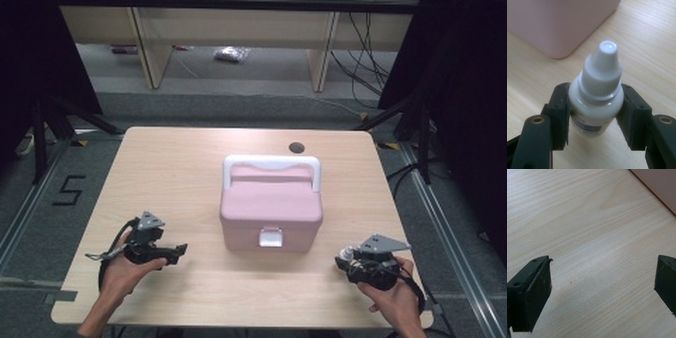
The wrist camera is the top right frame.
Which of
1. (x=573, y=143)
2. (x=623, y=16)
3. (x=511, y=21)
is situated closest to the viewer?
(x=573, y=143)

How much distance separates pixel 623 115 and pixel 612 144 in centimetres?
5.6

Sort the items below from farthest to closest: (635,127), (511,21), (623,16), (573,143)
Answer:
(623,16), (511,21), (573,143), (635,127)

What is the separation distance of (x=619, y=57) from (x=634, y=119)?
0.370ft

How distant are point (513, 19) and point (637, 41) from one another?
143 mm

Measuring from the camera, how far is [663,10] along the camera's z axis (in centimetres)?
22.5

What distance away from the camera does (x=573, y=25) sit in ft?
0.477

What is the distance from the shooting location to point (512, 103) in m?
0.144

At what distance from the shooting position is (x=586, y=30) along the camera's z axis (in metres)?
0.174

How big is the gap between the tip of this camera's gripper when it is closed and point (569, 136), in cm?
4.6

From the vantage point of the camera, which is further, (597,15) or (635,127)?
(597,15)

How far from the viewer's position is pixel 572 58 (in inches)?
6.80

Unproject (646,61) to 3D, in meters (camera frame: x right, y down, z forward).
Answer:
(0.062, -0.026, 0.177)

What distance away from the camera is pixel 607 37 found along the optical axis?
0.192 m

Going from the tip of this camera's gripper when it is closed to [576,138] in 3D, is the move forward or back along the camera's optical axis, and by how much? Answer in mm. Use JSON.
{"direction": "forward", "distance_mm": 20}

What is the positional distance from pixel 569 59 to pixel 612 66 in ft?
0.372

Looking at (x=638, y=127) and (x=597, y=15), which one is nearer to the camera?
(x=638, y=127)

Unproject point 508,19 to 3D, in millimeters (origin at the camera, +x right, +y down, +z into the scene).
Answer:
(-91, -71, 161)

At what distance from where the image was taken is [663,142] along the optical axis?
6.0 centimetres

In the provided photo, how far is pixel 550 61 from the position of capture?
0.169 m

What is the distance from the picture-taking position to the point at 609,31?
197mm

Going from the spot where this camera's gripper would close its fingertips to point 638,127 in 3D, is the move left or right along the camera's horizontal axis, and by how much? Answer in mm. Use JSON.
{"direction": "right", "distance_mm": 24}

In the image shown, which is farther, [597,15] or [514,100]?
[597,15]

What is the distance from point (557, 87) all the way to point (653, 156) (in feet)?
0.205

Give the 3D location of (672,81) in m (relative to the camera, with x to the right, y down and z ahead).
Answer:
(0.084, -0.003, 0.167)

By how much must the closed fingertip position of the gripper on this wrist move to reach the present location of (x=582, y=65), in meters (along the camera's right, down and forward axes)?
(-0.009, -0.030, 0.057)

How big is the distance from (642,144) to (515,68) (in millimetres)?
146
